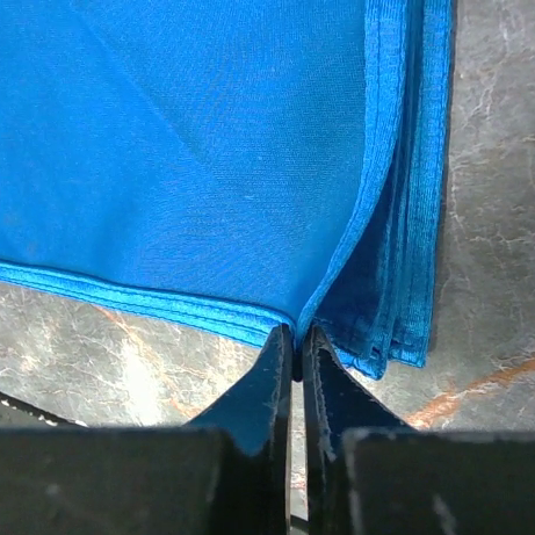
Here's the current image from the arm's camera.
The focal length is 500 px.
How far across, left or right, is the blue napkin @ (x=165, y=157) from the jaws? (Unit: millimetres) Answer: 43 millimetres to the left
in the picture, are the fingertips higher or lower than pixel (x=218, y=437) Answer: higher
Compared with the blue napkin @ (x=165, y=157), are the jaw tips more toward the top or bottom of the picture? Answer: bottom
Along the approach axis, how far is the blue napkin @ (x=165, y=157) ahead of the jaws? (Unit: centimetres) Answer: 4.9 centimetres
